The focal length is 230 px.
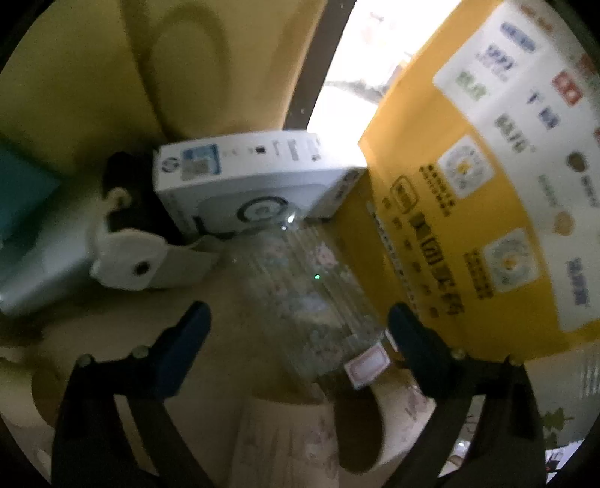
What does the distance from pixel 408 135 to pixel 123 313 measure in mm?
214

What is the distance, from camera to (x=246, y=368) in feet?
0.45

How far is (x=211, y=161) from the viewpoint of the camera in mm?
99

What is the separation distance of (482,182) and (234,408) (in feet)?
0.62

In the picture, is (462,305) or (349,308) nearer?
(462,305)

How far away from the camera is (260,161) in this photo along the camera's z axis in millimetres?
108

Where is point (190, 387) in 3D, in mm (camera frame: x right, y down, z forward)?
(-73, 97, 121)

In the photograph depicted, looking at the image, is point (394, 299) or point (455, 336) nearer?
point (455, 336)

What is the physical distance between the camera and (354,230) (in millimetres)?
162

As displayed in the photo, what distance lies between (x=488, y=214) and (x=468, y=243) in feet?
0.06

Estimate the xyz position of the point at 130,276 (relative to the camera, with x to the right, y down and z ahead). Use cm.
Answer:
(-6.8, 1.3, 7.5)

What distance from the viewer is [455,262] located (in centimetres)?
8.9

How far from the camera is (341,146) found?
0.13 metres

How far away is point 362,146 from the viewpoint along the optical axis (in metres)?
0.13

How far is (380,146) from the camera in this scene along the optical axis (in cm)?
11.7

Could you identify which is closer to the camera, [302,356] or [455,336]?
[455,336]

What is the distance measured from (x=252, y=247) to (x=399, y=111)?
131 mm

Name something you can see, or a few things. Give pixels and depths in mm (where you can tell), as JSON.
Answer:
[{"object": "white box", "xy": [248, 176], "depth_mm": 106}, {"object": "yellow bag", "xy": [469, 195], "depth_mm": 76}, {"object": "clear ribbed plastic cup", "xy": [308, 297]}]
